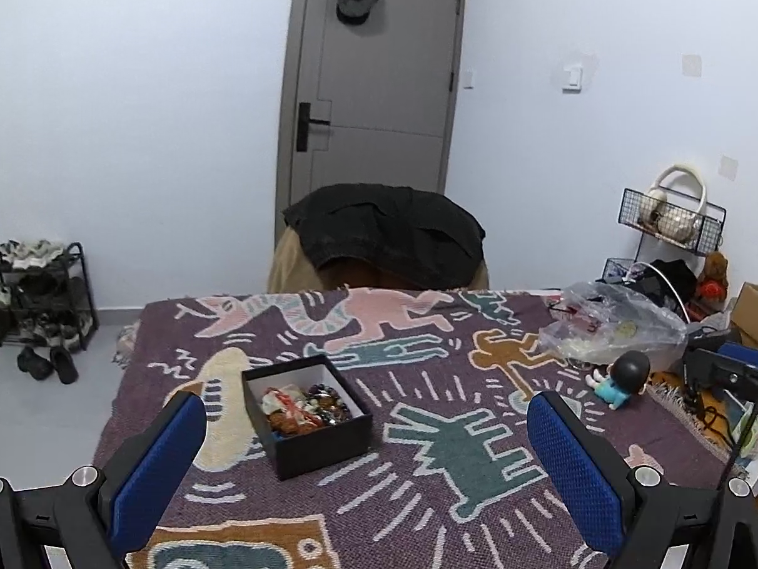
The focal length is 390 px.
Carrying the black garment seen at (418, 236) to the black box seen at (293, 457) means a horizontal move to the left in the frame.
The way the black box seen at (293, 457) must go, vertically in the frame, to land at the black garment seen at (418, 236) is up.
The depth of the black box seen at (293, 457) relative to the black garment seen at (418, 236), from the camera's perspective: closer.
